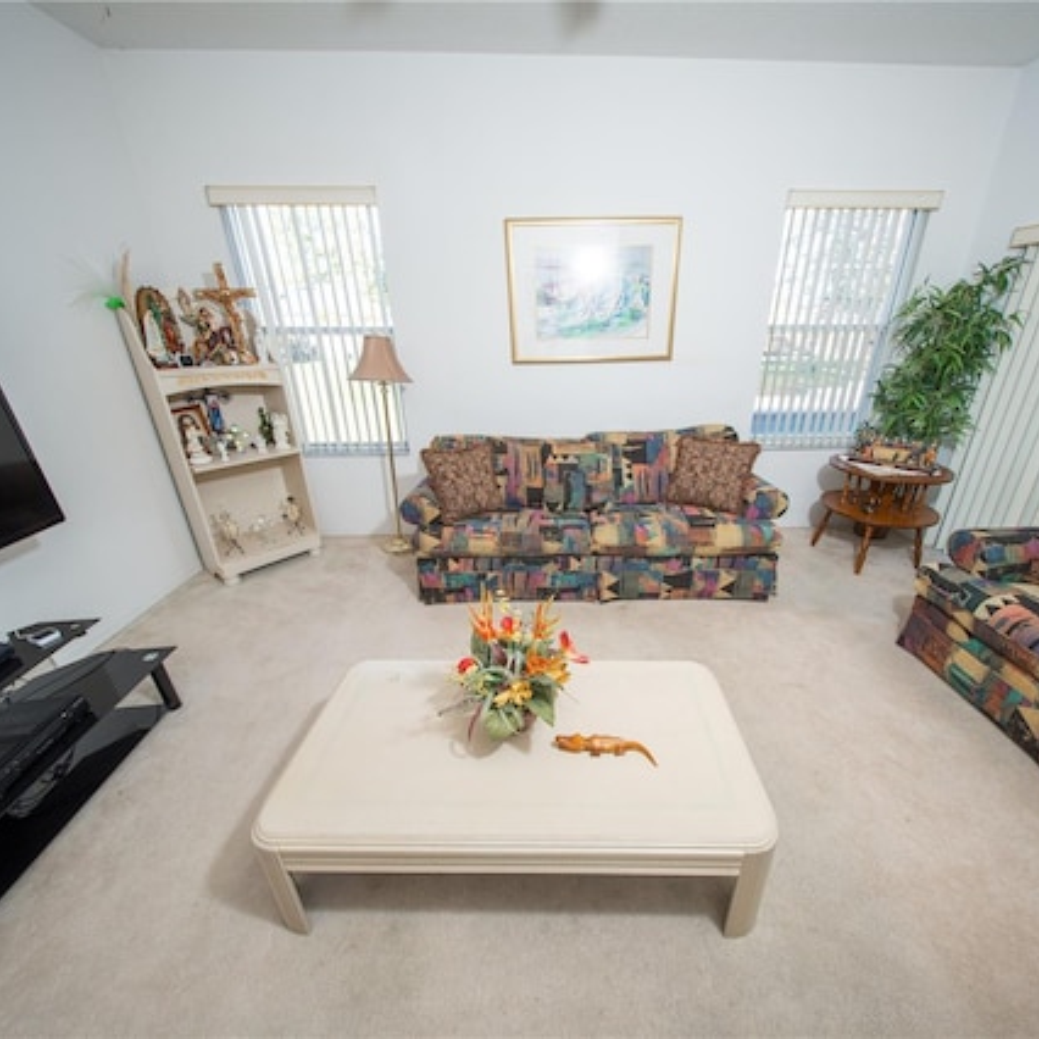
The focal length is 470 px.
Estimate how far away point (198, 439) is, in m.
2.64
